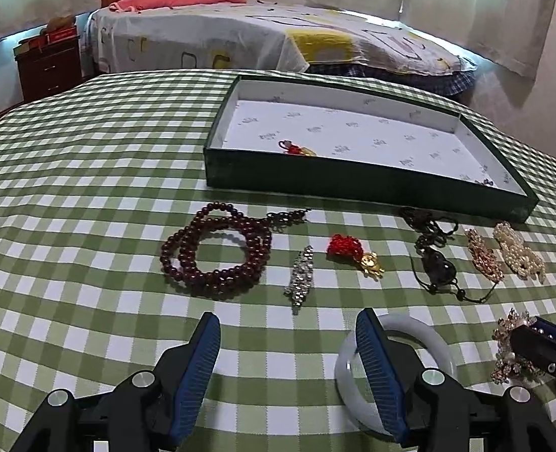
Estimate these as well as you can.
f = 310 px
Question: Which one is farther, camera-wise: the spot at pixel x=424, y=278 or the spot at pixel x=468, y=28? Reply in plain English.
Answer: It would be the spot at pixel x=468, y=28.

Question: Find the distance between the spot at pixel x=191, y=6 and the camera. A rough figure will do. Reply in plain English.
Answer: Around 154 centimetres.

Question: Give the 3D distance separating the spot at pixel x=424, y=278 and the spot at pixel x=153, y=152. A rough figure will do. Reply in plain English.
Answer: Roughly 26 centimetres in a straight line.

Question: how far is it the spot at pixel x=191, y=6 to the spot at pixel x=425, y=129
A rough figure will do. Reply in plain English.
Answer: That's roughly 187 centimetres.

